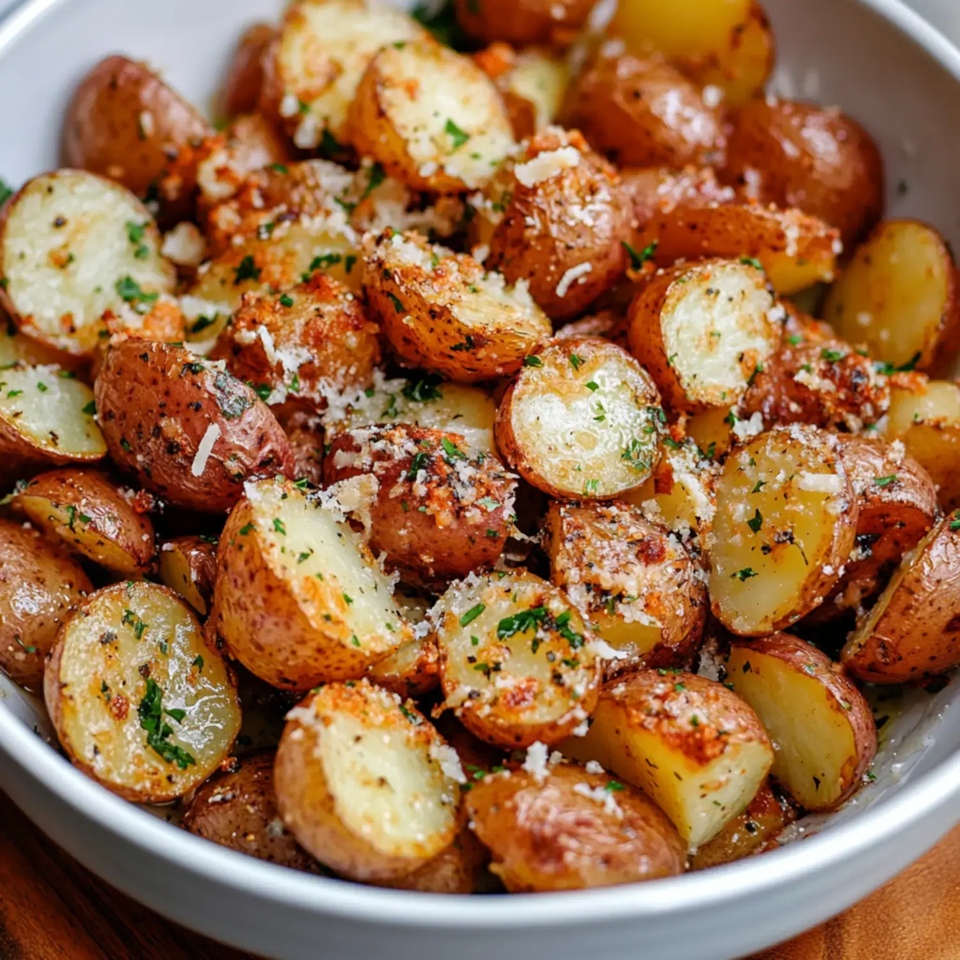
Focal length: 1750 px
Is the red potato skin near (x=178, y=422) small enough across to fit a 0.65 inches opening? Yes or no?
no
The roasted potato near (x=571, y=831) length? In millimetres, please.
39 millimetres
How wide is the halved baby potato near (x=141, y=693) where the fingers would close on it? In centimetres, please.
3.6 centimetres
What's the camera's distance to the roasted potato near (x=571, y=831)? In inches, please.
12.2 inches
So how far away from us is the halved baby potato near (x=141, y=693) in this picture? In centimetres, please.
34.3 centimetres
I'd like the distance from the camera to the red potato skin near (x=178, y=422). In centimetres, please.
35.3 centimetres
